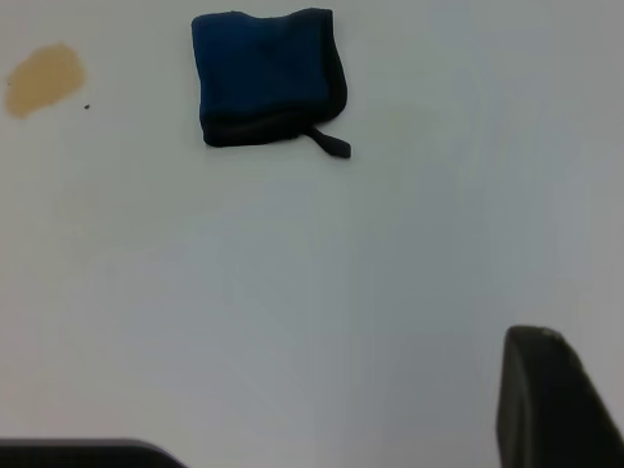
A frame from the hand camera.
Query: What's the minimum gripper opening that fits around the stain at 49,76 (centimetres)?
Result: Just about 6.1 cm.
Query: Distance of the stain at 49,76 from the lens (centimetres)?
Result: Somewhere near 60.6 cm.
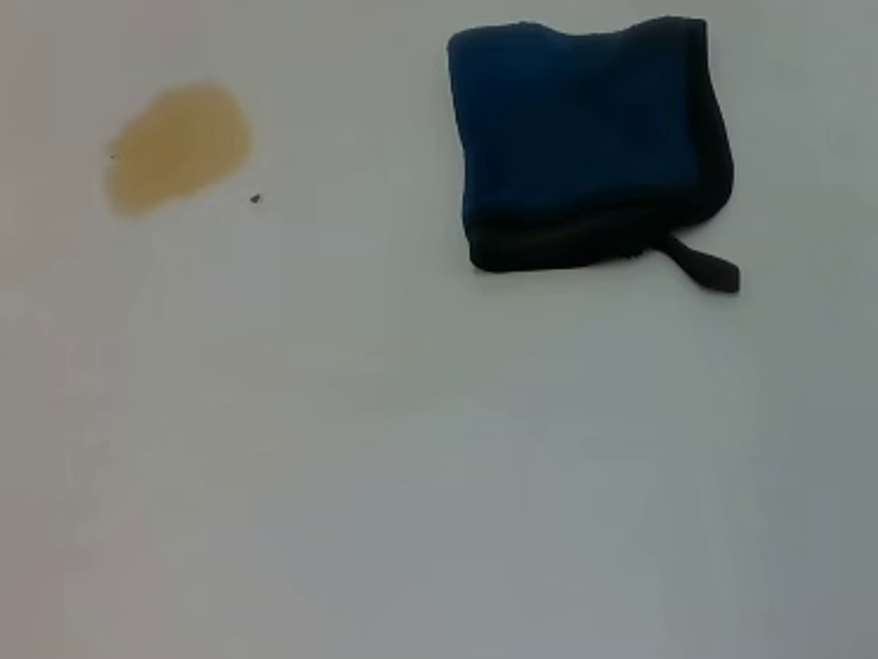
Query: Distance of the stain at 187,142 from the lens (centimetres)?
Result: Somewhere near 60.6 cm.
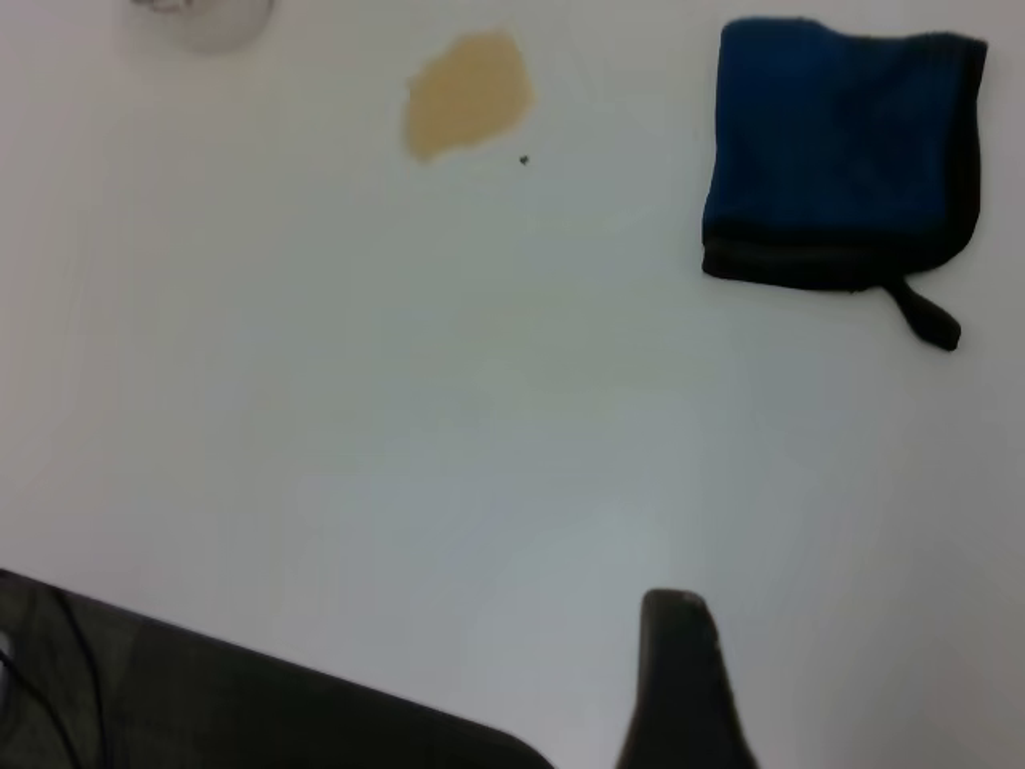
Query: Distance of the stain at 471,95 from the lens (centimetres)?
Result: Somewhere near 47.0 cm.
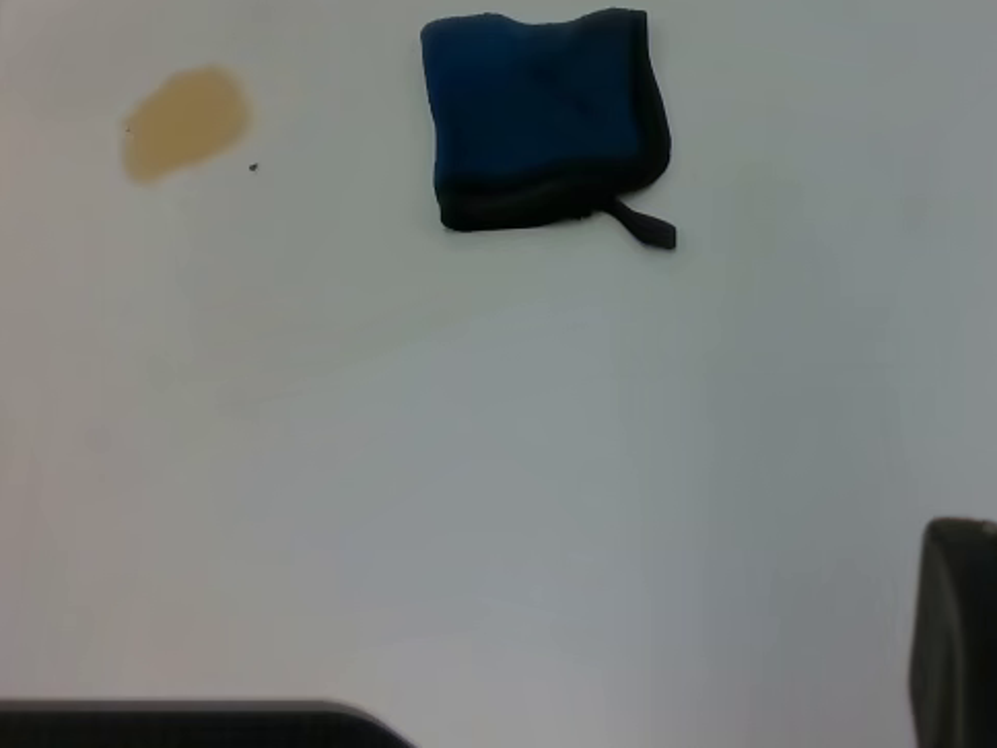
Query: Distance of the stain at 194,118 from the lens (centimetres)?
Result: Somewhere near 60.6 cm.
